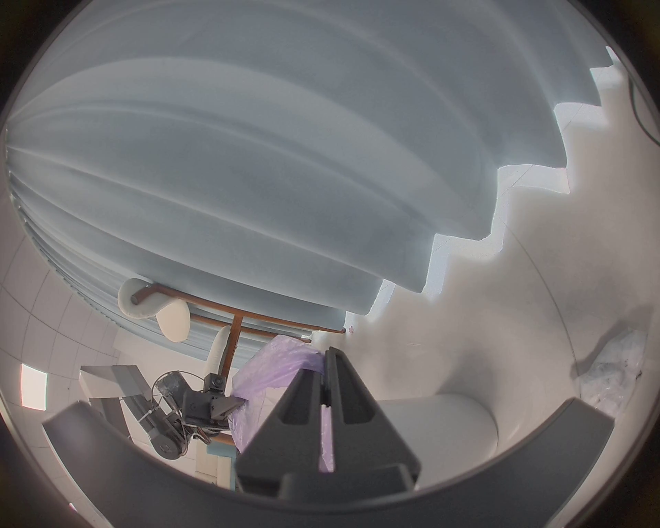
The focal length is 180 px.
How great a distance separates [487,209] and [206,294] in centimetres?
71.6

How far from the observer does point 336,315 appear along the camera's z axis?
2.056ft

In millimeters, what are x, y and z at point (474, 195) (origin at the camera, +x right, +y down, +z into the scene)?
(223, -104, 216)

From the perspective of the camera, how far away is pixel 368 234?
311 millimetres

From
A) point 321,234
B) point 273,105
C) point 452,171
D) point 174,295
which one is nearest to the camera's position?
point 273,105

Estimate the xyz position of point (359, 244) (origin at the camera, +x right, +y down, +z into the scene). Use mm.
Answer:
(51, -33, 304)

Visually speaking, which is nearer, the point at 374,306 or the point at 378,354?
the point at 378,354

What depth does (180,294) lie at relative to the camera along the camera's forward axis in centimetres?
45.3

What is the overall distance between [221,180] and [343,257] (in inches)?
8.81

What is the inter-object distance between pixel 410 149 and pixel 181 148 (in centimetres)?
32.3

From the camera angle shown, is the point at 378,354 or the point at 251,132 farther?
the point at 378,354

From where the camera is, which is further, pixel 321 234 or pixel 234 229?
pixel 234 229

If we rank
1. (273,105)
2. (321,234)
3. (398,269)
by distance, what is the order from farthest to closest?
1. (398,269)
2. (321,234)
3. (273,105)

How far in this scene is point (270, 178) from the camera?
0.247m

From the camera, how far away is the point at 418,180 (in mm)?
203

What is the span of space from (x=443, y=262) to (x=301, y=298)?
357 mm

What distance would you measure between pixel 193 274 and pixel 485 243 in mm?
746

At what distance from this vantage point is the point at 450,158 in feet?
0.621

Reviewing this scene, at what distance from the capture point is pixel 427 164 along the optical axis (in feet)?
0.583

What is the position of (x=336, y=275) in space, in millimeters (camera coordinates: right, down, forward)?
(18, 32, 470)

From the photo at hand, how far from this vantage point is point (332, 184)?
0.922 feet

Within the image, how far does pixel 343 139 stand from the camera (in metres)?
0.178

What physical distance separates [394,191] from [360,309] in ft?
1.185
